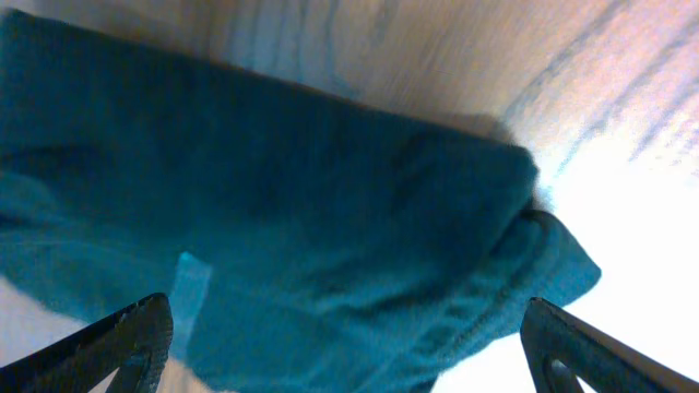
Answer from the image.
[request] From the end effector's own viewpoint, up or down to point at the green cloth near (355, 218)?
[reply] Up
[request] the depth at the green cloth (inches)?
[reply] Approximately 4.5 inches
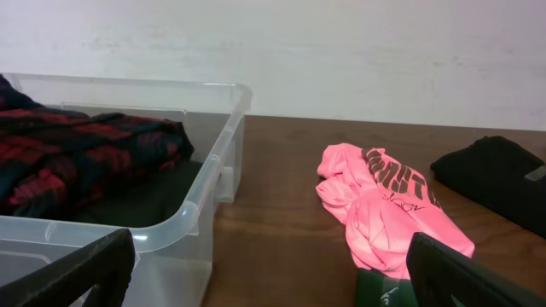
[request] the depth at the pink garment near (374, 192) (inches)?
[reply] Approximately 13.0 inches
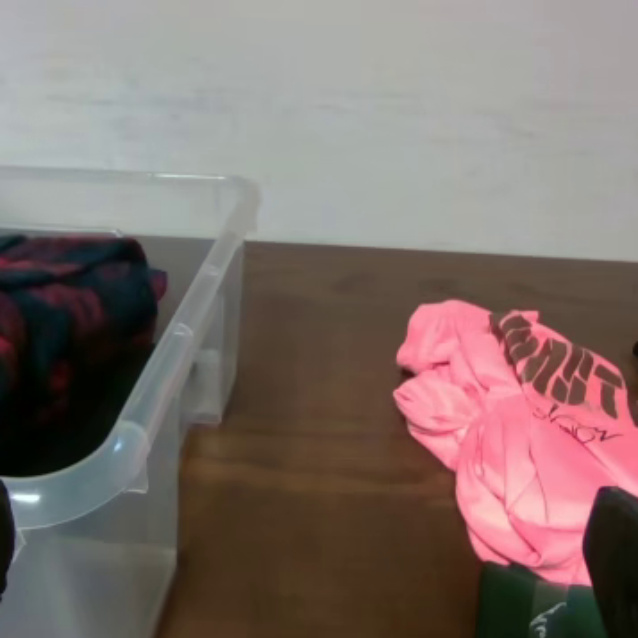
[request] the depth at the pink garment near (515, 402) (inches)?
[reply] Approximately 13.0 inches
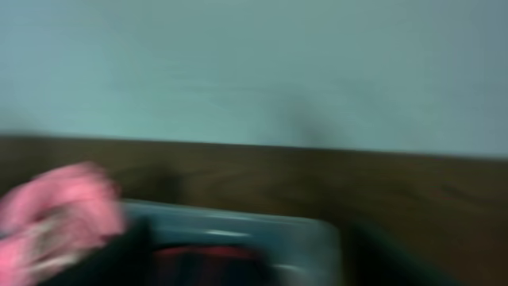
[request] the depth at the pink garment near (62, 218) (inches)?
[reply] Approximately 10.8 inches
